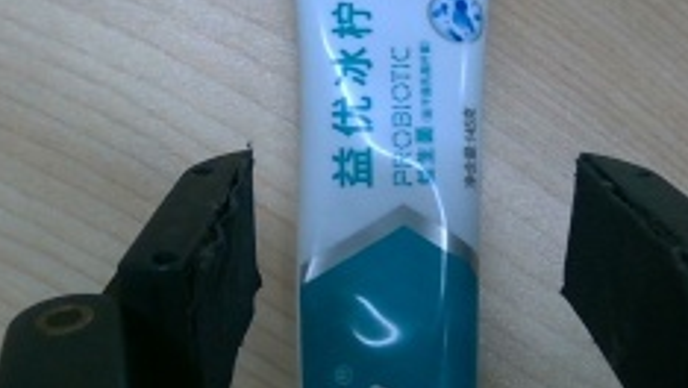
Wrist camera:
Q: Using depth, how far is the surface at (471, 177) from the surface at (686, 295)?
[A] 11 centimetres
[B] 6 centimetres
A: [B]
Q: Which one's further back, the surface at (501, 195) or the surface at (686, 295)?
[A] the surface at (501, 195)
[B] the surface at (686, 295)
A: [A]
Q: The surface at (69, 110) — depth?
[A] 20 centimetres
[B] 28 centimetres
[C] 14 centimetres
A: [C]
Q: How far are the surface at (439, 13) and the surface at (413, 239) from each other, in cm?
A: 5 centimetres
